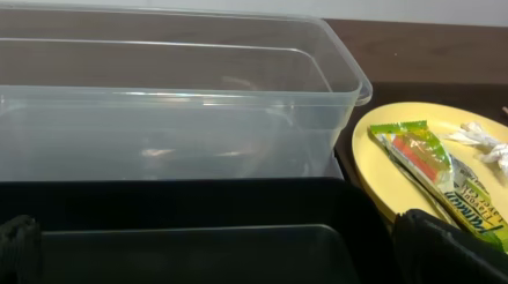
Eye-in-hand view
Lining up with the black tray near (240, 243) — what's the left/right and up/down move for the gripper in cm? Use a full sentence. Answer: In its own frame, the gripper should go toward the black tray near (240, 243) by 2 cm to the right and 13 cm down.
